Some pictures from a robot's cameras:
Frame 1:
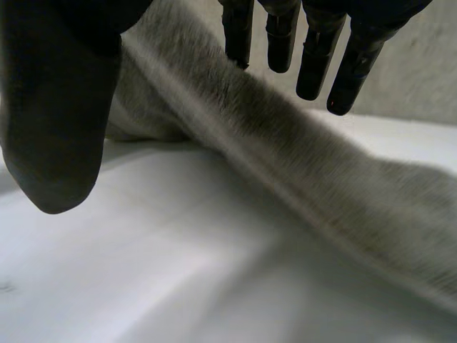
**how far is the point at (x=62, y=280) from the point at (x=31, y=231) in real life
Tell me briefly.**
approx 86mm

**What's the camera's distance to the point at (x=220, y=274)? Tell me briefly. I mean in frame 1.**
Roughly 242mm from the viewpoint.

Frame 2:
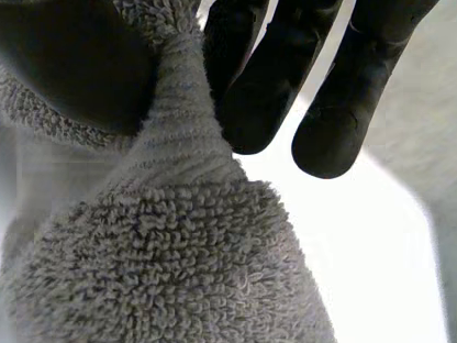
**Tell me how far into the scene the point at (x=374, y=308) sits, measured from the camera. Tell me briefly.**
Approximately 440mm.

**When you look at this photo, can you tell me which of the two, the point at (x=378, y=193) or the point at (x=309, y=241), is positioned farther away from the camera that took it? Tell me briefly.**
The point at (x=378, y=193), I'd say.

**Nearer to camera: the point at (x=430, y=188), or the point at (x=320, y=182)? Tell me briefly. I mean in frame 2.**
The point at (x=320, y=182).

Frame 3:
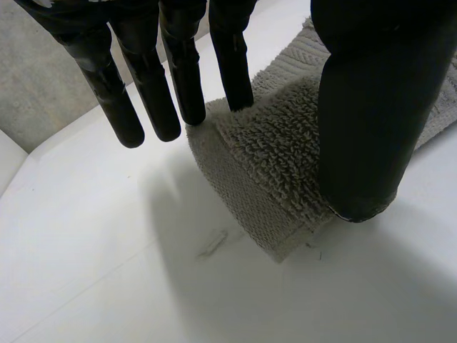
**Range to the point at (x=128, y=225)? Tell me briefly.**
About 178mm.

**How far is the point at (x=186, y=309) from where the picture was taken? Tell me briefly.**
The point at (x=186, y=309) sits about 112mm away.

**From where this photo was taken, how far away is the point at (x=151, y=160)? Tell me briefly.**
It's 236mm away.

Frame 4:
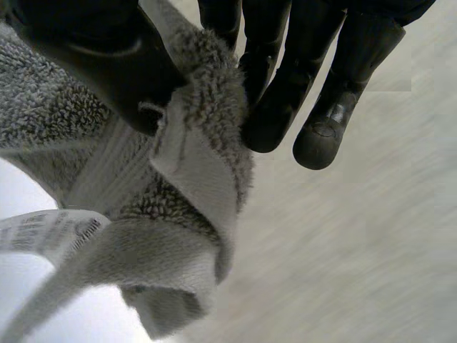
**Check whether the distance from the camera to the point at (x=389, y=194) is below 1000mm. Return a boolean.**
True

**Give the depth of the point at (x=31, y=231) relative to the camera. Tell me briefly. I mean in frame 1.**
Maybe 300mm.

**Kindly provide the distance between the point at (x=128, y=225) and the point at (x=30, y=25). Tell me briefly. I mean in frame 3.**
I'd say 543mm.

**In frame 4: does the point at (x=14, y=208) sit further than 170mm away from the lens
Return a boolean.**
True

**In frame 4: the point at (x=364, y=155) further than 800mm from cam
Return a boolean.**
False

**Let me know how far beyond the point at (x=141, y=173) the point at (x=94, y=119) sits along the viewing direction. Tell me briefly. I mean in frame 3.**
That's about 266mm.

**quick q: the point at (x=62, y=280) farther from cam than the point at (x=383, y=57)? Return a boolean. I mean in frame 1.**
False

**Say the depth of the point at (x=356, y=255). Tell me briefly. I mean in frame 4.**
Approximately 483mm.

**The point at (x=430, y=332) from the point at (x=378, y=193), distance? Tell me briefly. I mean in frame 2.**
About 228mm, straight-line.

